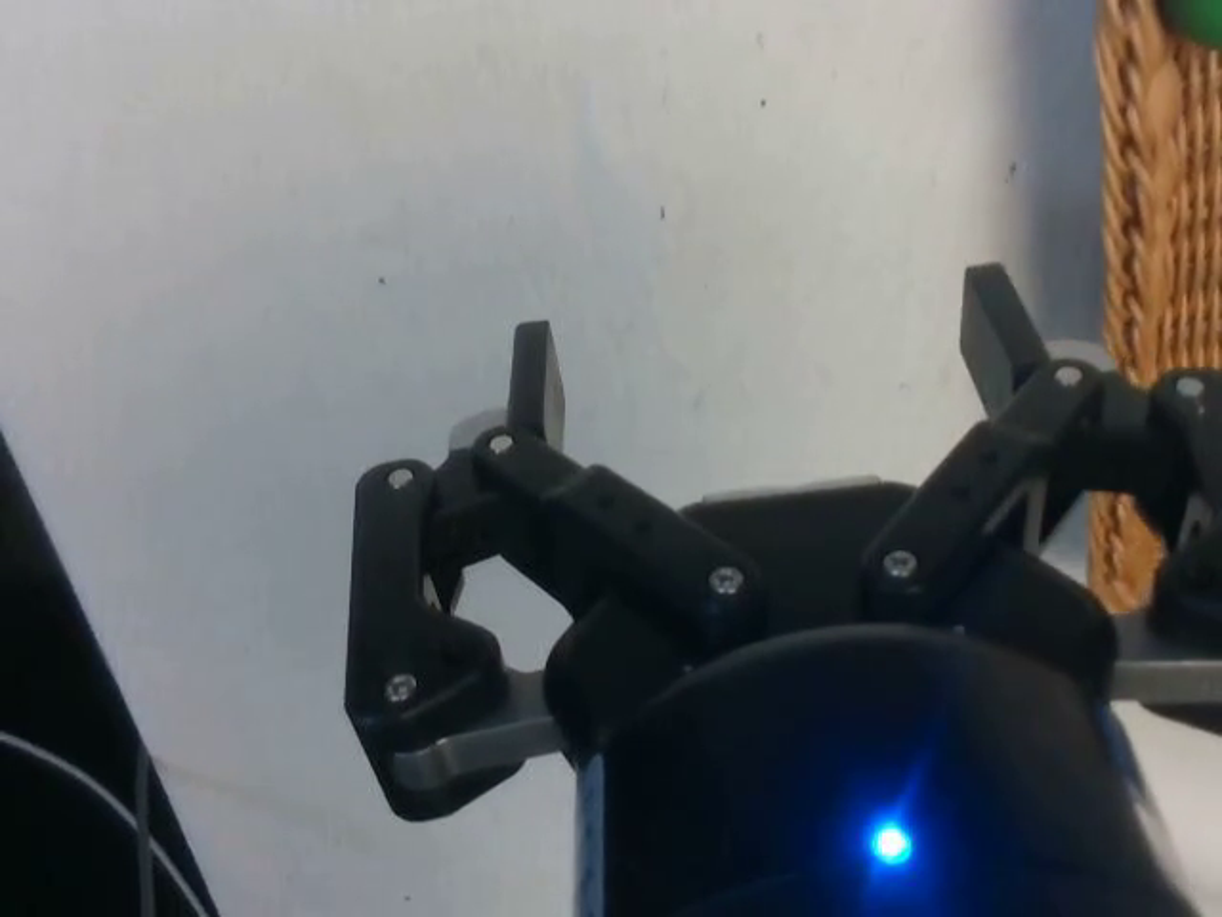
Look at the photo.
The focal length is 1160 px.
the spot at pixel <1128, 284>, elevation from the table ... 5cm.
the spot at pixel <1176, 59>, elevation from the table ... 2cm.
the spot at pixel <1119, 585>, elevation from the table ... 6cm.
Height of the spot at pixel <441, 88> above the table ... 0cm.
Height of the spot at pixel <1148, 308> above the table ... 5cm.
